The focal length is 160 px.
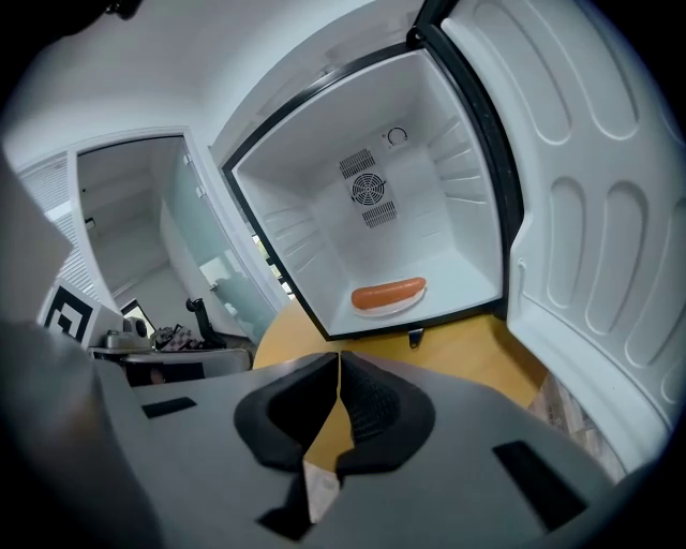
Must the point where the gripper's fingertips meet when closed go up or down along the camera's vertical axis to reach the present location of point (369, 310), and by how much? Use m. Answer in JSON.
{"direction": "down", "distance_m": 0.034}

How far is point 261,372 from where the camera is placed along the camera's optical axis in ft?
0.228

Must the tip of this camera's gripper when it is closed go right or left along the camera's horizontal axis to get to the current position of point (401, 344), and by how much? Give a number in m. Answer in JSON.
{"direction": "right", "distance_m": 0.131}

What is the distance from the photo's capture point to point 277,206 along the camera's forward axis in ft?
1.055

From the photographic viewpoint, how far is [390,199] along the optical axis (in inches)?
15.41

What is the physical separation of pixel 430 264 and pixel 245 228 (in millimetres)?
1324

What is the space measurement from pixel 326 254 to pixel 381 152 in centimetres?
30.5

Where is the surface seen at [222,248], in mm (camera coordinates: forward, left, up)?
(1186, 1016, 203)

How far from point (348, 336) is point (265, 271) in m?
1.133

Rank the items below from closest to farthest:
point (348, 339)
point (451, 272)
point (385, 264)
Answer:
point (451, 272) → point (348, 339) → point (385, 264)

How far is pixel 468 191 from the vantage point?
0.712 ft

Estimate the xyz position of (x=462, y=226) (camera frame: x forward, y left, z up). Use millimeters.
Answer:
(306, -270, 101)

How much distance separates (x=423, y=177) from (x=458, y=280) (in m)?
0.259

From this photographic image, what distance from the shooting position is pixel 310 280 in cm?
36.1

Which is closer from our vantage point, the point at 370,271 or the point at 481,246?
the point at 481,246

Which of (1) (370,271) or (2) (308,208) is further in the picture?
(1) (370,271)

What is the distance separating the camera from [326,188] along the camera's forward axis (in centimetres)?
41.7

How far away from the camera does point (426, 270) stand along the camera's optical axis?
39.3 centimetres

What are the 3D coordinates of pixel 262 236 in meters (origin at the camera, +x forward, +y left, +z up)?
(0.293, 0.156, 0.070)

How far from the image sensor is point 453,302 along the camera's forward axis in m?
0.268

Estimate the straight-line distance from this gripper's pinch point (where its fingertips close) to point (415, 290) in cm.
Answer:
27.0

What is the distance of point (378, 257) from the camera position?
47.3 centimetres

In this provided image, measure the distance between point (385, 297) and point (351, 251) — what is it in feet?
0.646

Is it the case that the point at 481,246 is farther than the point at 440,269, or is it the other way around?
the point at 440,269

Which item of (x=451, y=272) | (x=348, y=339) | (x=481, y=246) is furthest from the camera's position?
(x=348, y=339)

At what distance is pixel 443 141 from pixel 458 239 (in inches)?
9.53

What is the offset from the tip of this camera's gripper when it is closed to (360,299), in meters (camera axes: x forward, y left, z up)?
(0.260, -0.050, -0.011)
